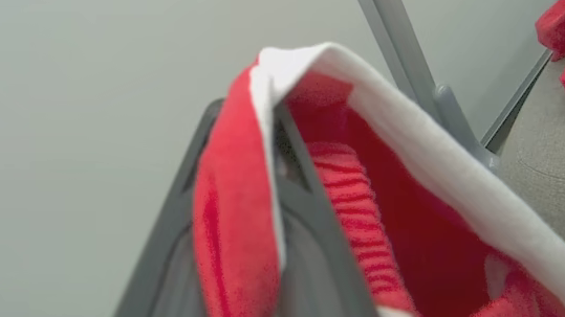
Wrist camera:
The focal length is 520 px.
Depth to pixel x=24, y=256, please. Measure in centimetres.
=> 47.2cm
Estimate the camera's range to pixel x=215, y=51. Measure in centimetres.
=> 57.6cm
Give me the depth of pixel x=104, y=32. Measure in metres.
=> 0.483m
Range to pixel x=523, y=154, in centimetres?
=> 54.6cm
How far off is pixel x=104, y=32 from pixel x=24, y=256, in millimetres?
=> 228mm
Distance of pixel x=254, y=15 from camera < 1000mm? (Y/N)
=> Y
